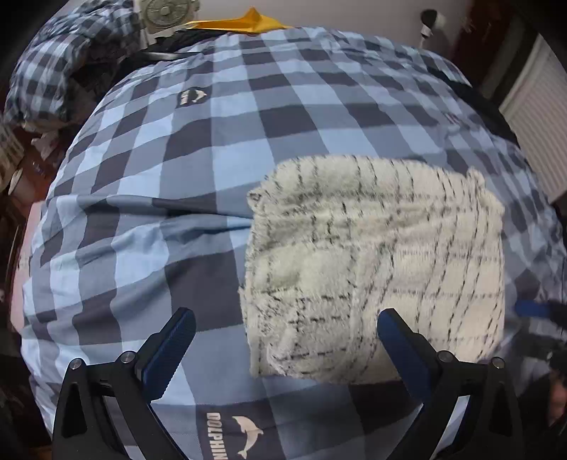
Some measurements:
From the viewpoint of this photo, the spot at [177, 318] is 0.093 m away.
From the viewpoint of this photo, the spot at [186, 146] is 0.282 m away.
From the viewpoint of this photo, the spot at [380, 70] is 0.443 m away.
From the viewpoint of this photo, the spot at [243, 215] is 0.240 m away.
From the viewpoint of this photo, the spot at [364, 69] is 0.429 m away.
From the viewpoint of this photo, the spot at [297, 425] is 0.162 m away.
